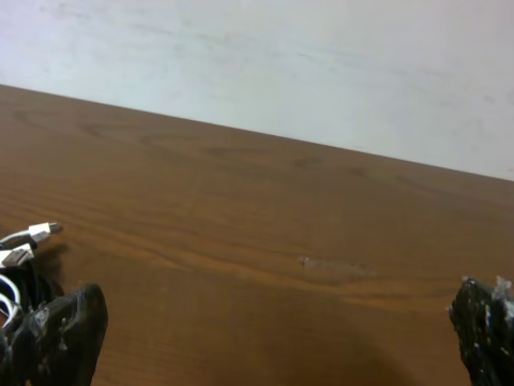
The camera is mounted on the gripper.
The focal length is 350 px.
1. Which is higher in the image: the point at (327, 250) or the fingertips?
The point at (327, 250).
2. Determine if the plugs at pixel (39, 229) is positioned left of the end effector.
Yes.
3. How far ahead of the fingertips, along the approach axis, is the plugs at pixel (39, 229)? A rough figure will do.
20cm.
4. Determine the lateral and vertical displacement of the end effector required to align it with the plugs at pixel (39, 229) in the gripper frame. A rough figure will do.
22cm to the left and 10cm down.
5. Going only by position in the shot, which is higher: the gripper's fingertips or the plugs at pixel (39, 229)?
The plugs at pixel (39, 229).
